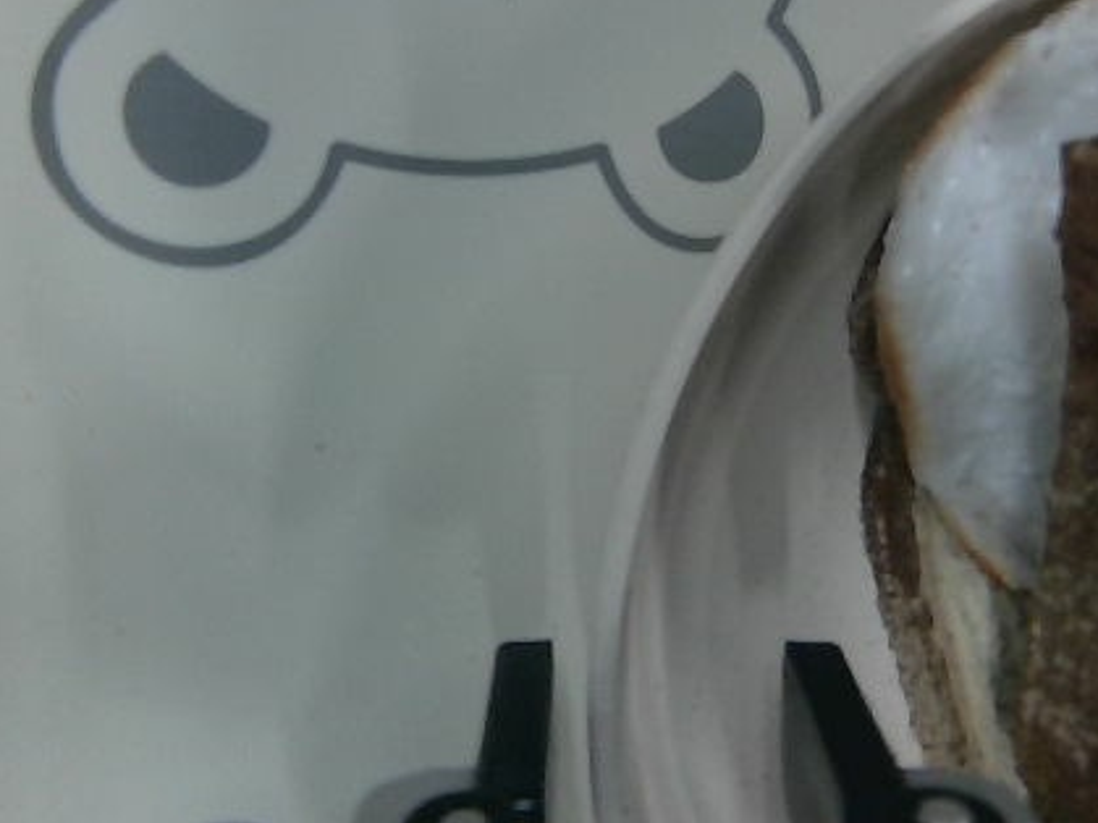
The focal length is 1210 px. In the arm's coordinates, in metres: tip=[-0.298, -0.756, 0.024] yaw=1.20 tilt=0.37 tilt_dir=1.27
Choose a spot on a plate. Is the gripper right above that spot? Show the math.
Plate: at (742, 535)
Going straight down, the gripper lands at: (637, 693)
Offset right in the picture ≈ 0.017 m
Offset up in the picture ≈ 0.020 m
Picture right, in the arm's axes = (cos(yaw), sin(yaw)) = (cos(1.20), sin(1.20)) = (0.362, 0.932)
Picture up, in the arm's axes = (-sin(yaw), cos(yaw)) = (-0.932, 0.362)
Move = offset right × picture right + offset up × picture up = 0.017 × (0.362, 0.932) + 0.020 × (-0.932, 0.362) = (-0.012, 0.023) m
Target = tip + move = (-0.298, -0.756) + (-0.012, 0.023) = (-0.310, -0.733) m
Distance to move = √((-0.012)² + 0.023²) = 0.026 m
Lined up (within 0.02 m)? 0.026 ≥ 0.02, so no
